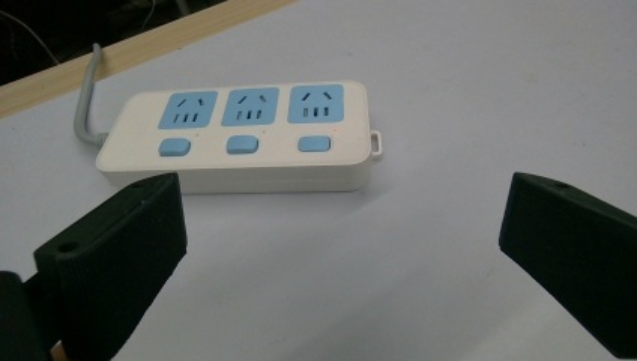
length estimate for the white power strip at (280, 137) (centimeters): 17.5
